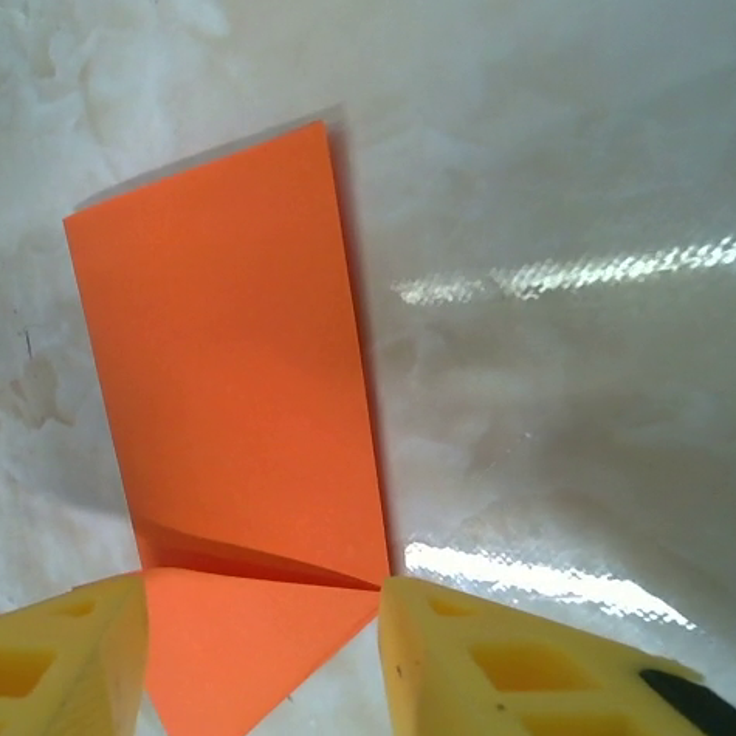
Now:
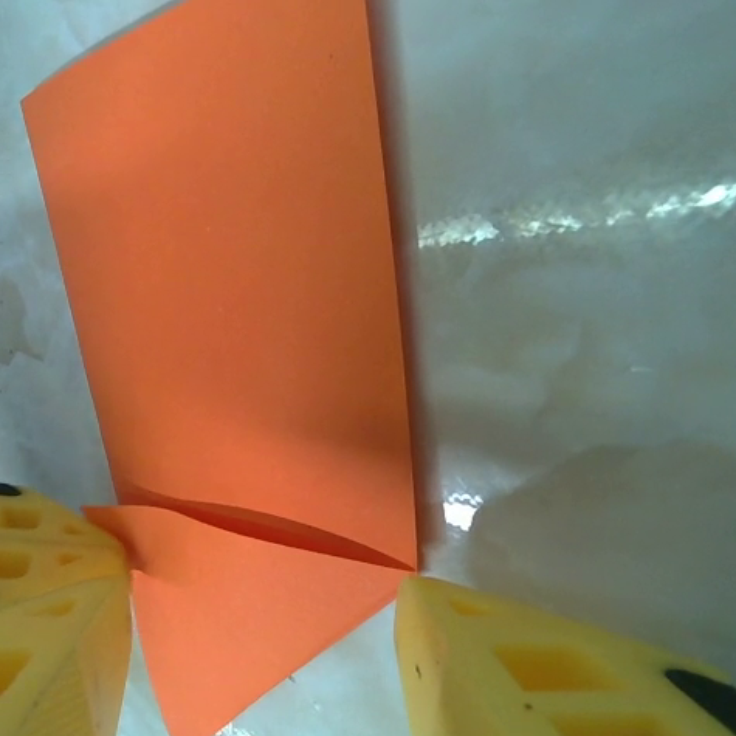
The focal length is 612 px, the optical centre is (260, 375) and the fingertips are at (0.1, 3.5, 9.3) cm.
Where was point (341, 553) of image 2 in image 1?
[328, 584]
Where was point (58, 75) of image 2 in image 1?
[96, 203]
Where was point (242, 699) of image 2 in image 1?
[247, 722]
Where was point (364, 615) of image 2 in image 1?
[351, 633]
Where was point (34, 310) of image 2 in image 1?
[66, 383]
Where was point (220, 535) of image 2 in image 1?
[228, 575]
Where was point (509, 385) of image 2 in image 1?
[445, 450]
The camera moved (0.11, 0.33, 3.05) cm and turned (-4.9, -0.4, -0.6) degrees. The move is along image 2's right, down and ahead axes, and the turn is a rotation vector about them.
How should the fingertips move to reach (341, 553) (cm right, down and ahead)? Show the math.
Same point in image 1: (328, 584)
Lens distortion: small
With the camera's turn undone = (328, 584) rotated by (4.9, 0.4, 0.6) degrees = (329, 528)
Parallax in y = 528 − 553 = -25 px
Pixels from centre = 528 − 375 = 153 px
Depth = (focal length × move down − pixels from centre × move ahead) / parallax = (612 × 0.33 − 153 × 3.05) / (-25) = (201.96 − 466.65) / (-25) = -264.69 / (-25) = 10.6 cm
Right of the camera = (x − centre x) × depth / focal length = (341 − 260) × 10.6 / 612 = 1.4 cm
Down from the camera = (y − centre y) × depth / focal length = (553 − 375) × 10.6 / 612 = 3.1 cm
From the fingertips = (right, down, depth) − fingertips = (1.4, 3.1, 10.6) − (0.1, 3.5, 9.3) = (1.3, -0.4, 1.3) cm
Between the fingers? maybe
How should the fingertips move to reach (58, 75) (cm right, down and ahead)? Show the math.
Same point in image 1: (96, 203)
Lens distortion: small
With the camera's turn undone = (96, 203) rotated by (4.9, 0.4, 0.6) degrees = (98, 144)
Parallax in y = 144 − 75 = 69 px
Pixels from centre = 144 − 375 = -231 px
Depth = (focal length × move down − pixels from centre × move ahead) / parallax = (612 × 0.33 − (-231) × 3.05) / 69 = (201.96 − (-704.55)) / 69 = 906.51 / 69 = 13.1 cm
Right of the camera = (x − centre x) × depth / focal length = (58 − 260) × 13.1 / 612 = -4.3 cm
Down from the camera = (y − centre y) × depth / focal length = (75 − 375) × 13.1 / 612 = -6.4 cm
From the fingertips = (right, down, depth) − fingertips = (-4.3, -6.4, 13.1) − (0.1, 3.5, 9.3) = (-4.4, -9.9, 3.8) cm
Between the fingers? no
